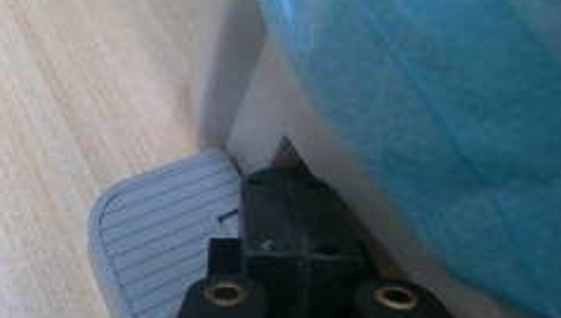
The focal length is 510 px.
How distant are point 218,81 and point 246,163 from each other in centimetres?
2.2

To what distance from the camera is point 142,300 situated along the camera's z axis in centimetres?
9.7

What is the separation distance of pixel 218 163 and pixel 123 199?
0.076ft

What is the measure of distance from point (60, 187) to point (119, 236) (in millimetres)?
24

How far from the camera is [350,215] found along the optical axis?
0.086 m

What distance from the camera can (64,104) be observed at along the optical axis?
126mm

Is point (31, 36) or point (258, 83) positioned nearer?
point (258, 83)

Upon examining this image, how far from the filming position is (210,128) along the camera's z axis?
12.1 centimetres

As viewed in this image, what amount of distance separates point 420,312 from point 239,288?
2.3 centimetres

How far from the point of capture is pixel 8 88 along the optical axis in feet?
0.405

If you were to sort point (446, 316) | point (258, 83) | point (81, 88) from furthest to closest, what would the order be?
point (81, 88)
point (258, 83)
point (446, 316)

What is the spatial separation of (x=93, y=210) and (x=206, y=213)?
0.079 ft

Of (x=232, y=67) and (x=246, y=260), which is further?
(x=232, y=67)

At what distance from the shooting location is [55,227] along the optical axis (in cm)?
10.9

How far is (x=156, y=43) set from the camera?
14.7cm

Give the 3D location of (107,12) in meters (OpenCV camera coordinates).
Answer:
(-0.051, -0.043, 0.148)

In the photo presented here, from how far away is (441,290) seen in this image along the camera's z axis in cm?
7.7

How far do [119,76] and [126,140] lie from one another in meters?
0.021

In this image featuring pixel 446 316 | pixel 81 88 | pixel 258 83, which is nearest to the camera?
pixel 446 316

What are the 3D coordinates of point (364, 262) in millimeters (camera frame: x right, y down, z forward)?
(11, 15, 73)

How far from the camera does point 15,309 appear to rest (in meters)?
0.097

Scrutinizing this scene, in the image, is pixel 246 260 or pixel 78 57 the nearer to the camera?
pixel 246 260

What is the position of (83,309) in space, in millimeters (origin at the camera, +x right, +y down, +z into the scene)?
(-41, 31, 101)
